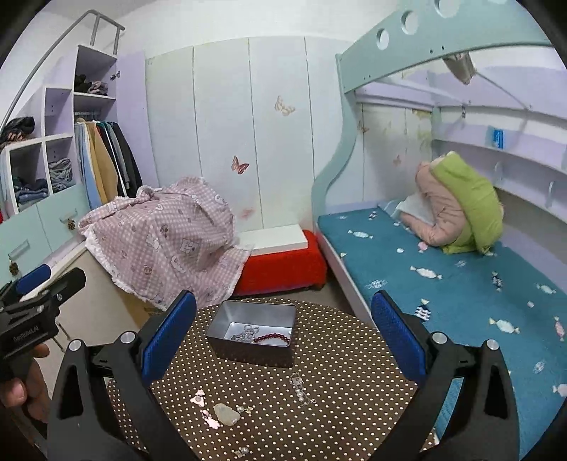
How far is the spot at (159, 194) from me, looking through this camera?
approx. 43.7 in

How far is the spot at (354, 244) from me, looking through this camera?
approx. 48.0 in

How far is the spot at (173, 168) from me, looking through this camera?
approx. 54.5 in

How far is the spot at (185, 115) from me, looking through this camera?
approx. 49.2 in

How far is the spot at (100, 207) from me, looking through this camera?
approx. 32.8 in

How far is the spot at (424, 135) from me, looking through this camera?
approx. 57.6 in

